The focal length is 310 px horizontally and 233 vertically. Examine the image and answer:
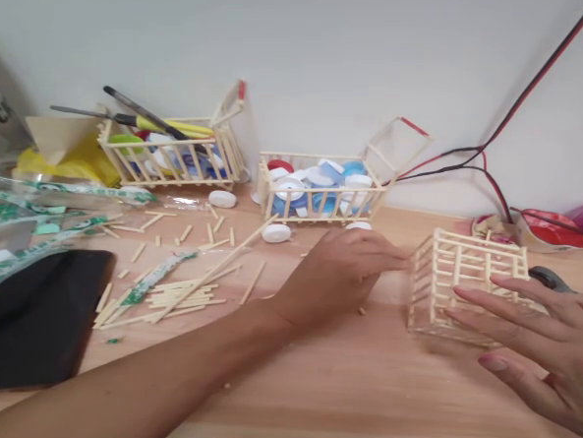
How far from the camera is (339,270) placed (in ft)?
0.78

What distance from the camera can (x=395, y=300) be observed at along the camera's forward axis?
0.31m

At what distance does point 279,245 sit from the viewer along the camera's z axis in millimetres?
376

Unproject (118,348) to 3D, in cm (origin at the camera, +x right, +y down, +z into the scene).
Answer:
(-14.1, 14.2, 25.7)

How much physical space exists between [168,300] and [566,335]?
320mm

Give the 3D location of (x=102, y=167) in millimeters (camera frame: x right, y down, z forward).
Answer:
(-211, -72, 415)

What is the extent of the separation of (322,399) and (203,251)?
0.759ft

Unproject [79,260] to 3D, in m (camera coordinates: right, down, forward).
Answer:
(-0.203, 0.057, 0.331)

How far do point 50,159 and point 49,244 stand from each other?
11.7 centimetres

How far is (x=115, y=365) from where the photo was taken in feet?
0.66

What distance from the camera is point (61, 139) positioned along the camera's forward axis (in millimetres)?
366

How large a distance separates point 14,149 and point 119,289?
281 millimetres

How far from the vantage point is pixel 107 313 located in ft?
0.94

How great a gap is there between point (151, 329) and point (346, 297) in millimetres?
175

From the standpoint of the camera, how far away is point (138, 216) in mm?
392

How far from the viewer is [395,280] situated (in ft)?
1.12

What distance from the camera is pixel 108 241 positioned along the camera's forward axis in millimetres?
362
